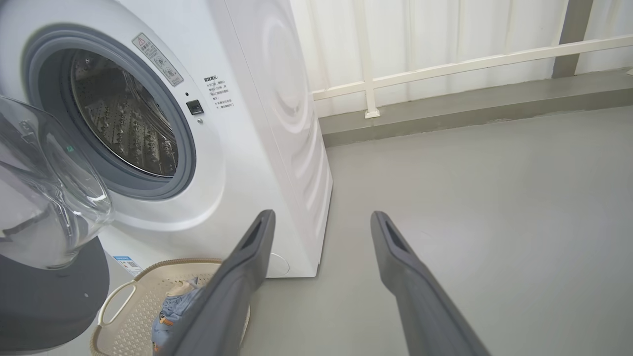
The offset in depth of the white railing located at column 445, row 69 relative to the machine located at column 247, row 149 is 600 millimetres.
The estimated depth of the low grey kerb located at column 470, row 109 from the camera is 955 millimetres.
In this photo, of the point at column 326, row 86 and the point at column 315, row 222, the one closer to the camera is the point at column 315, row 222.
Seen from the camera, the point at column 239, row 18 lies at a depth of 345 millimetres.
